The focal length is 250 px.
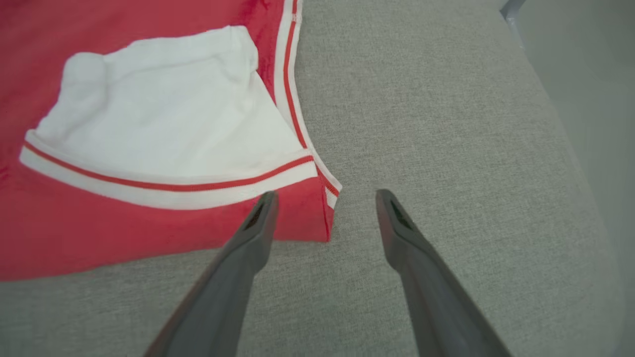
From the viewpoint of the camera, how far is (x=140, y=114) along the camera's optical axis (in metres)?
0.144

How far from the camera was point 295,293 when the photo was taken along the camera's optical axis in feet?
0.464

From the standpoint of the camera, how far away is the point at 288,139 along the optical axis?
5.76 inches

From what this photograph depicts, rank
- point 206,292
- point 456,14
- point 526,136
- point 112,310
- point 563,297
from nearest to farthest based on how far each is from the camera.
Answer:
point 206,292 < point 112,310 < point 563,297 < point 526,136 < point 456,14

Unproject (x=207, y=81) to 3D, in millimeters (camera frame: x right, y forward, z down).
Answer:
(-71, 158, -63)

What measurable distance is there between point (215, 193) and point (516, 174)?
0.219 meters

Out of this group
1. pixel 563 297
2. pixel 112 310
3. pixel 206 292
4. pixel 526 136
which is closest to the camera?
pixel 206 292

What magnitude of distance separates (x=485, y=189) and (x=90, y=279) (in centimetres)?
25.8

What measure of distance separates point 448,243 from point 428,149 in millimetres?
68

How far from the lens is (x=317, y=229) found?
0.147 metres

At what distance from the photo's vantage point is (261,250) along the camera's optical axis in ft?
0.273

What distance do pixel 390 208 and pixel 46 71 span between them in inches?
8.89

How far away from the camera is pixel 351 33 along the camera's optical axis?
8.12 inches

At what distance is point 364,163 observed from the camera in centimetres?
17.0

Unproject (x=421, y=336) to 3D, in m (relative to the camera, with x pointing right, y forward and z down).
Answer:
(0.029, 0.066, 0.043)

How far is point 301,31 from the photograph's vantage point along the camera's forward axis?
19.9 cm

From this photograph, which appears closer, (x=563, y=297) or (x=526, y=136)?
(x=563, y=297)

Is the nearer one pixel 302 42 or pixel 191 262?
pixel 191 262

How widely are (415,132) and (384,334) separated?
0.138 metres

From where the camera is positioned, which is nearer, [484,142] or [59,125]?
[59,125]

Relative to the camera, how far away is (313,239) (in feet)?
0.490

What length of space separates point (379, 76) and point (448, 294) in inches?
6.82

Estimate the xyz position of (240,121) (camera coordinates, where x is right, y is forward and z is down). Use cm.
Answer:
(-4.7, 15.1, -3.5)
